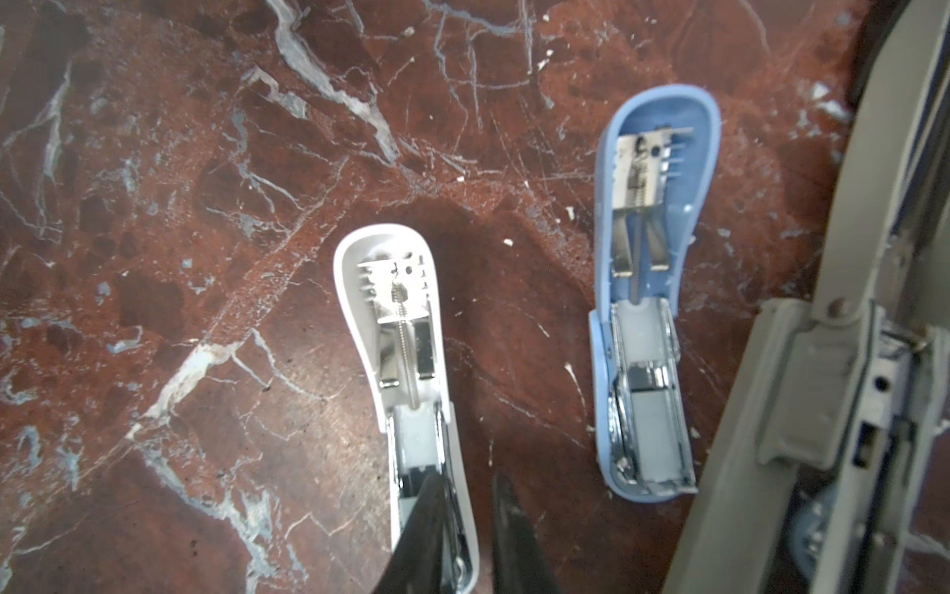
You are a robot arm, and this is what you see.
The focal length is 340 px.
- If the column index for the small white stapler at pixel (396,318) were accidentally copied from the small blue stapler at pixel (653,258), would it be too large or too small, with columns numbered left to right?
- Too large
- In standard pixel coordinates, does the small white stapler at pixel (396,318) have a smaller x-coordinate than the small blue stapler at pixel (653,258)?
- Yes
